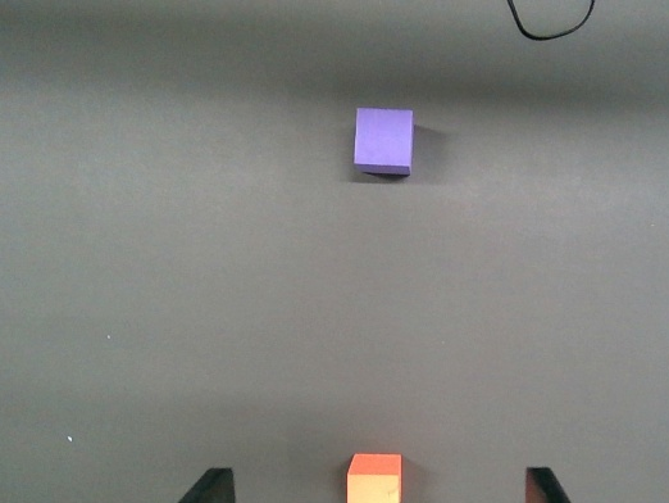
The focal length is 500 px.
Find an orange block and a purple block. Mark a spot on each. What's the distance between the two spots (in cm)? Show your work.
Orange block: pixel (374, 489), depth ≈ 57.9 cm
Purple block: pixel (383, 140), depth ≈ 53.2 cm
Difference across the image ≈ 39.2 cm
Depth difference = 57.9 - 53.2 = 4.7 cm
Straight-line distance = sqrt(difference across the image^2 + depth difference^2) = sqrt(39.2^2 + 4.7^2) = 39.5 cm
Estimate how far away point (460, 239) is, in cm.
59.9
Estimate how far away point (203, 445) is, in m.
0.643
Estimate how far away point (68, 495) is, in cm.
66.0
